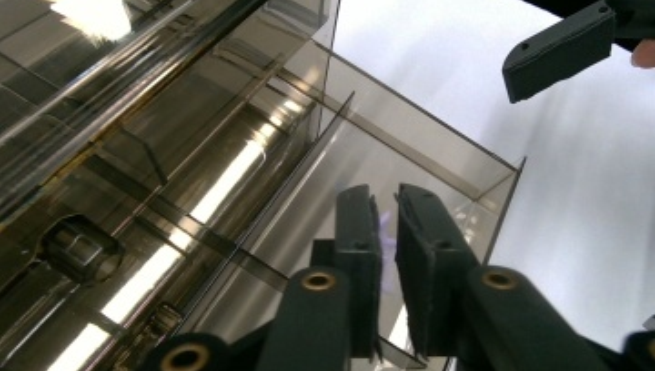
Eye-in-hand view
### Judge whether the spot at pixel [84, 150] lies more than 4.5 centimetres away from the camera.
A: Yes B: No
A: Yes

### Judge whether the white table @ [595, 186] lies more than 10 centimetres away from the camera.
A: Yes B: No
A: Yes

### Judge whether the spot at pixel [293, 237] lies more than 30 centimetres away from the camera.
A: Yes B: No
B: No

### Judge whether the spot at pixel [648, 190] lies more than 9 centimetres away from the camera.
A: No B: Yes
B: Yes

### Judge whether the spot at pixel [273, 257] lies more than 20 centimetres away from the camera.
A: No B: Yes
A: No

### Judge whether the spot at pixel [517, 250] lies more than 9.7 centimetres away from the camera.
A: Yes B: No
A: Yes

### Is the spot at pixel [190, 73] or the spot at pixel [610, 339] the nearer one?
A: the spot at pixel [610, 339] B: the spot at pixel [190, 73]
B: the spot at pixel [190, 73]

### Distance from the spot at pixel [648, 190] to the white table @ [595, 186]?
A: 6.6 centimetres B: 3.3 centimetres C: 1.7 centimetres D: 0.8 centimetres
B: 3.3 centimetres

